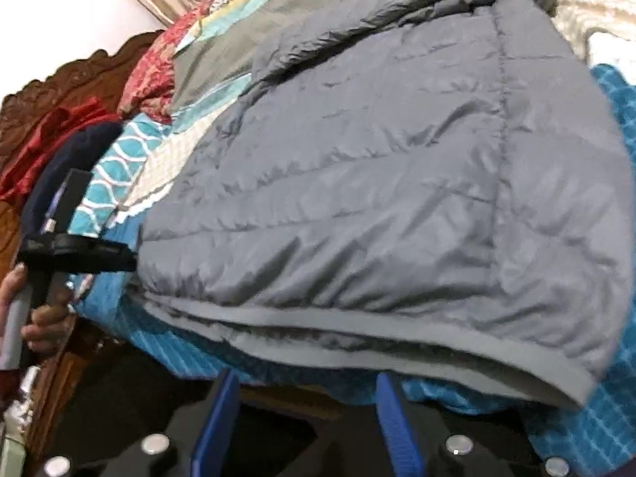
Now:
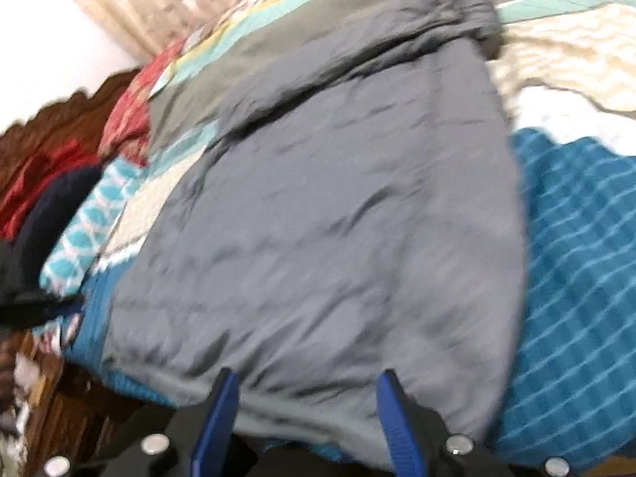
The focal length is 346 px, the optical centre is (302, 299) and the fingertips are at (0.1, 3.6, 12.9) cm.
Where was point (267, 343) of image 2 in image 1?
[349, 248]
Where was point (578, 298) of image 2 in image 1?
out of view
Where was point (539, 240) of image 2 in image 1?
[633, 159]
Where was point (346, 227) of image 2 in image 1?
[431, 137]
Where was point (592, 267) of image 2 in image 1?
out of view
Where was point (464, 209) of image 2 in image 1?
[560, 123]
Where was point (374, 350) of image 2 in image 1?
[486, 250]
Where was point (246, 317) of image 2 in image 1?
[317, 226]
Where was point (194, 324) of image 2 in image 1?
[241, 244]
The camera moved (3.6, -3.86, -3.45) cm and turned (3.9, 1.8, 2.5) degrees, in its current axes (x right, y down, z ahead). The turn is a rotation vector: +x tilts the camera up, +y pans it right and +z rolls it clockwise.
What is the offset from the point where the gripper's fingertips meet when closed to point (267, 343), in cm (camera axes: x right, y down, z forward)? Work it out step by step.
In image 1: (349, 248)
Lens distortion: small
With the camera's turn undone = (349, 248) rotated by (-3.9, -1.8, -2.5) degrees = (336, 270)
Disparity in y = 270 − 343 = -73 px
Pixels from centre = 270 − 299 = -29 px
Depth = (focal length × move down − pixels from centre × move ahead) / disparity = (346 × (-3.86) − (-29) × (-3.45)) / (-73) = (-1335.56 − 100.05) / (-73) = -1435.61 / (-73) = 19.7 cm
Right of the camera = (x − centre x) × depth / focal length = (267 − 302) × 19.7 / 346 = -2.0 cm
Down from the camera = (y − centre y) × depth / focal length = (343 − 299) × 19.7 / 346 = 2.5 cm
Offset = (right, down, depth) − fingertips = (-2.0, 2.5, 19.7) − (0.1, 3.6, 12.9) = (-2.1, -1.1, 6.8) cm
Between the fingers? no
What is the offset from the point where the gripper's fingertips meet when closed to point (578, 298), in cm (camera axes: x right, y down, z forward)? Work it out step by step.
In image 1: out of view, so can't triangulate
Depth ≈ 12.4 cm
Right of the camera ≈ 12.9 cm
Down from the camera ≈ 0.0 cm
Offset = (right, down, depth) − fingertips = (12.9, 0.0, 12.4) − (0.1, 3.6, 12.9) = (12.8, -3.6, -0.5) cm
Between the fingers? no
